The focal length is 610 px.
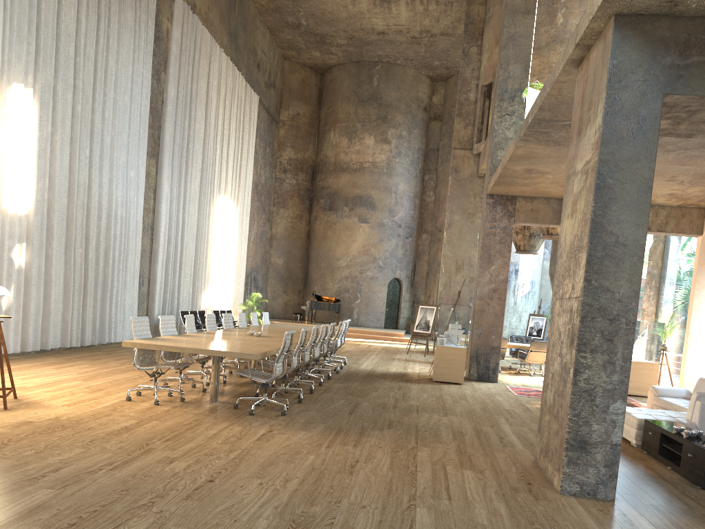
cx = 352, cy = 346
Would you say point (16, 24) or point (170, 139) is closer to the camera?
point (16, 24)

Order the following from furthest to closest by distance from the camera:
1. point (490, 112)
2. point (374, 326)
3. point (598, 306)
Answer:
point (374, 326), point (490, 112), point (598, 306)

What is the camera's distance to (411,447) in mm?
6233

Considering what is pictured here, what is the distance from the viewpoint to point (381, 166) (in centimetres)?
2588

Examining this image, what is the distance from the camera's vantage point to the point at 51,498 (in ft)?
12.9

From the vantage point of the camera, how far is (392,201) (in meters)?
26.1

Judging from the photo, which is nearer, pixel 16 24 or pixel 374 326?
pixel 16 24

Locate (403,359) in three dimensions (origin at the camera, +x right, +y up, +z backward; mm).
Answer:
(1348, -360, -16112)

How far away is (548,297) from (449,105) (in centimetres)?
953

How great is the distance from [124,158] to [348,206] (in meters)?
13.9

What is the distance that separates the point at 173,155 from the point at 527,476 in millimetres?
13428

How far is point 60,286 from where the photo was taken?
444 inches

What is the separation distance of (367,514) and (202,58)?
642 inches

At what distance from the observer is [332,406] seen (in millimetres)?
8245

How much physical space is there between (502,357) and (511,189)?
452 centimetres

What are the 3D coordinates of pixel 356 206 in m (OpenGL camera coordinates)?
(0.19, 6.02, -26.02)

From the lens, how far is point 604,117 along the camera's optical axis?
479 cm

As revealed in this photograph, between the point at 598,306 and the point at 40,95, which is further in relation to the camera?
the point at 40,95

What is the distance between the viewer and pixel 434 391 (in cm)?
1053

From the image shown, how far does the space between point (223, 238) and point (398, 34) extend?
1057 cm

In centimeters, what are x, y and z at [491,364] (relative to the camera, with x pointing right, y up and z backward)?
(289, -38, -1259)

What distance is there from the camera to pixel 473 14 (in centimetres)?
1889

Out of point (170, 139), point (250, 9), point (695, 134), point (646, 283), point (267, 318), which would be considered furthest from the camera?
point (250, 9)
